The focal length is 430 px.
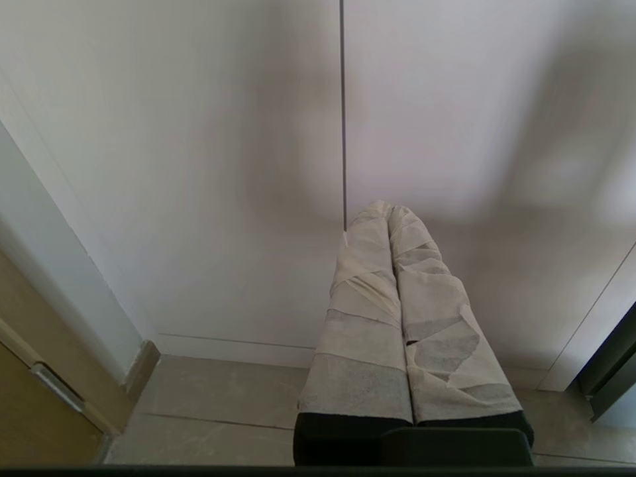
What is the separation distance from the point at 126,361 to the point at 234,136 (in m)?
0.692

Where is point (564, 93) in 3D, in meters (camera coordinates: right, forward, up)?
(0.299, 0.510, 0.177)

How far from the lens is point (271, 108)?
1.942ft

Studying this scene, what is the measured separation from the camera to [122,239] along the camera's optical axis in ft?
2.741

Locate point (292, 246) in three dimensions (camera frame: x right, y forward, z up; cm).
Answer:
(-4.5, 78.9, -1.3)

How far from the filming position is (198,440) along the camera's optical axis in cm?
102.8

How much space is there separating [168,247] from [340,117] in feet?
1.431

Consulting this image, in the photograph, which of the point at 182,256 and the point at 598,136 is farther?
the point at 182,256

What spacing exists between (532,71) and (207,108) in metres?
0.416

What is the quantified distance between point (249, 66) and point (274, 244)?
32.9 cm

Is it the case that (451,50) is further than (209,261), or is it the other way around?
(209,261)

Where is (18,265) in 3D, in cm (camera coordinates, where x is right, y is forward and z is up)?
(-46.7, 71.4, -4.3)

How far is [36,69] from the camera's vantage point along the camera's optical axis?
59.7 cm

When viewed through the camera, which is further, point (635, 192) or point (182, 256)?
point (182, 256)

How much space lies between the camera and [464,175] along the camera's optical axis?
2.040 ft

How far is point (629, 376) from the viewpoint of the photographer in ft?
2.749

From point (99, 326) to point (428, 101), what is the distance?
0.792 meters

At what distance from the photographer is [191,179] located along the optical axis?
2.308 feet

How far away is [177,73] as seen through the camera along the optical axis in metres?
0.574

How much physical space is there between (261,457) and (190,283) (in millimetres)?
422

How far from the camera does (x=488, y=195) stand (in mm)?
639
